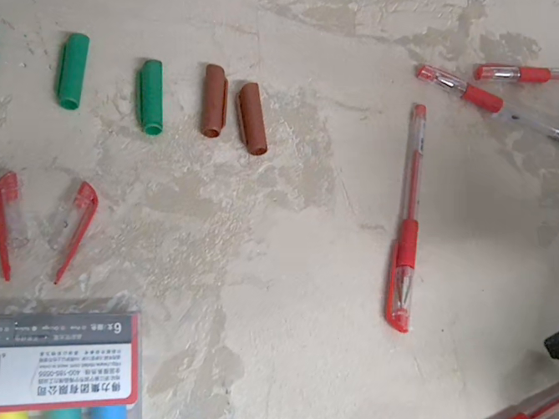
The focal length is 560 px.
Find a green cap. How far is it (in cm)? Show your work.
Position in the image: (153, 66)
Opposite edges: (150, 60), (150, 134)
Size in the image = 134 - 60 = 74 px
True size: about 4.3 cm
Distance from the camera = focal length * true size / size in the image = 560 * 4.3 / 74 = 32.5 cm
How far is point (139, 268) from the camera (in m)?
0.288
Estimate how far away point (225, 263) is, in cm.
30.2
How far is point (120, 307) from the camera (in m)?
0.278
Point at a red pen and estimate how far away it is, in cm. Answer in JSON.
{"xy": [404, 261], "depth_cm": 32.6}
